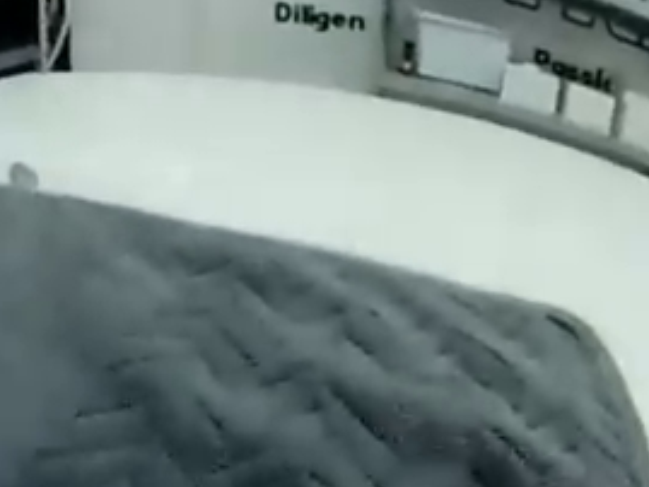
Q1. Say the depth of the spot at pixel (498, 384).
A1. around 17.9 centimeters

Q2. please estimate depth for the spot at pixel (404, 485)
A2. around 13.2 centimeters

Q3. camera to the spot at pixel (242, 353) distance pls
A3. around 17.4 centimeters

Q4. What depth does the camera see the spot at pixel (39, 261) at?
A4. around 21.3 centimeters

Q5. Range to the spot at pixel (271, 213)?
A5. around 31.0 centimeters

